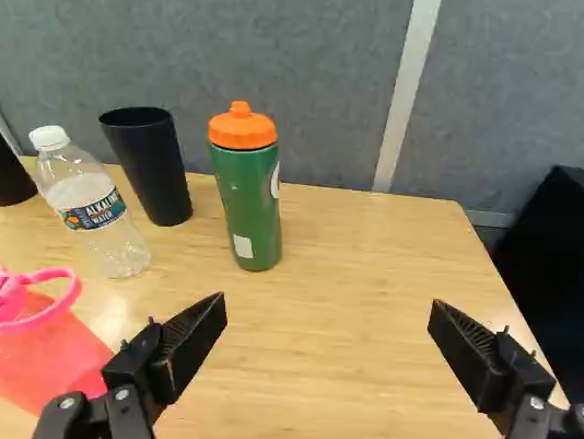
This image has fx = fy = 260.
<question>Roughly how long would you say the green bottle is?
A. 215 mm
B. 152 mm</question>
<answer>A.</answer>
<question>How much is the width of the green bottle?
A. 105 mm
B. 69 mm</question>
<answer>B.</answer>
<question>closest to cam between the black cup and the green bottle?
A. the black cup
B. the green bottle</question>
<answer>B.</answer>
